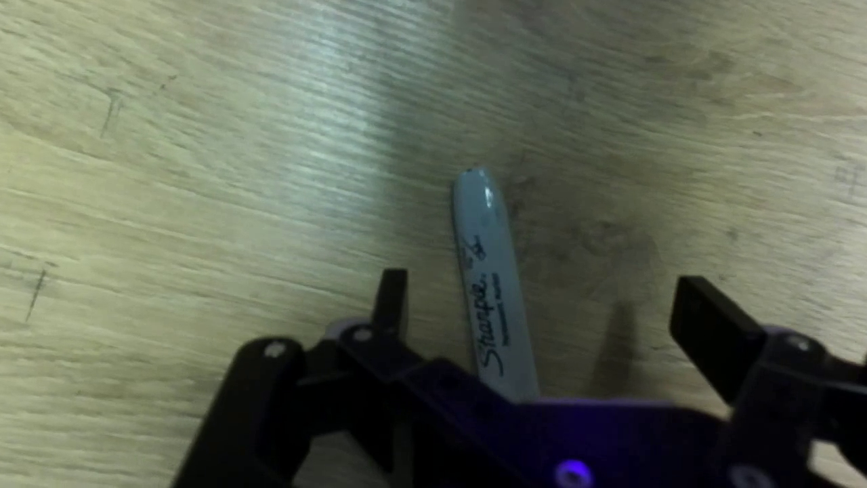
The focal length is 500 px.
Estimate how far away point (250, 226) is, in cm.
18.0
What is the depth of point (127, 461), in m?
0.17
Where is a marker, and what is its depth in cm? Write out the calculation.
Pixel: (492, 285)
Endpoints: (463, 291), (519, 281)
Size in pixels = √((519 - 463)² + (291 - 281)²) = 57 px
True size ≈ 2.1 cm
Depth = focal length × true size / size in pixels = 500 × 2.1 / 57 = 18.4 cm
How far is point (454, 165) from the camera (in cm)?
19.0
